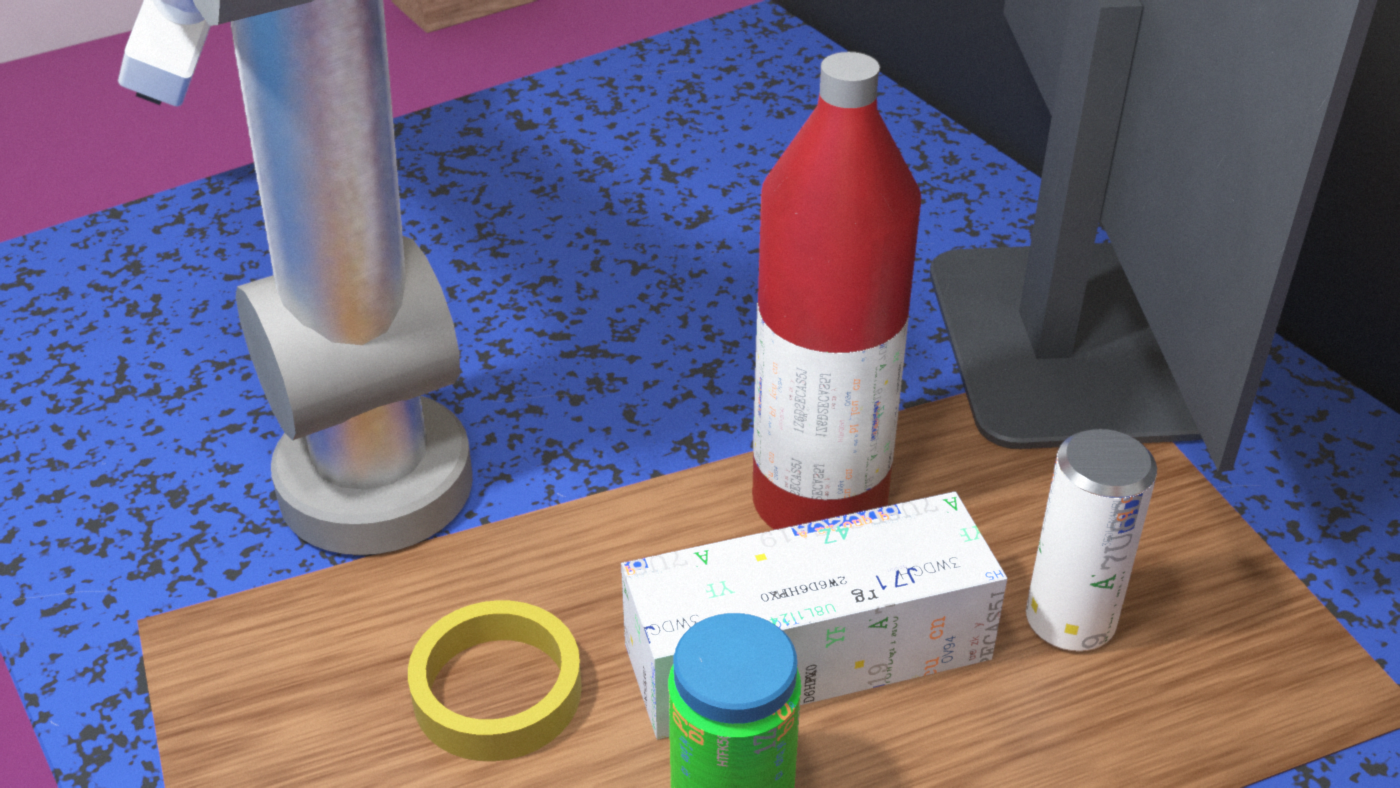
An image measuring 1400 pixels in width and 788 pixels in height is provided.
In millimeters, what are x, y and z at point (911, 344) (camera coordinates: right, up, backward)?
(153, 36, -1134)

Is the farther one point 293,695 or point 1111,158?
point 1111,158

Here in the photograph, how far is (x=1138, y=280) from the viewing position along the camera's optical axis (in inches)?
37.83

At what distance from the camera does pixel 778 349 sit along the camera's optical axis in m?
0.896

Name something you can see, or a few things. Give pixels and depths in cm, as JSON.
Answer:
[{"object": "jar", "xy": [734, 705], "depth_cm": 74.7}, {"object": "box", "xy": [828, 598], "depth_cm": 85.2}]

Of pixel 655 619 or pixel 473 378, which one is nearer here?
pixel 655 619

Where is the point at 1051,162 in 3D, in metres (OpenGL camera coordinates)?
(0.234, 0.154, -1.043)

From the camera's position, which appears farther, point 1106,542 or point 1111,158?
point 1111,158

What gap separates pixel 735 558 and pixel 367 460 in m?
0.241

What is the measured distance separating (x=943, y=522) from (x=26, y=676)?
1.759 ft

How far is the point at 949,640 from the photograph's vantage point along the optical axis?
2.905 ft

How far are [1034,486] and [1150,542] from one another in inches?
3.22

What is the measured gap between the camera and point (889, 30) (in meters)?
1.412

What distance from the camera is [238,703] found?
2.907ft

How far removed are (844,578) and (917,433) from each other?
220 mm

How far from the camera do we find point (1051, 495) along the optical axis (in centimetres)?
86.3

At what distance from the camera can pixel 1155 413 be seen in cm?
105.8

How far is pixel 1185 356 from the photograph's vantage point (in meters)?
0.888
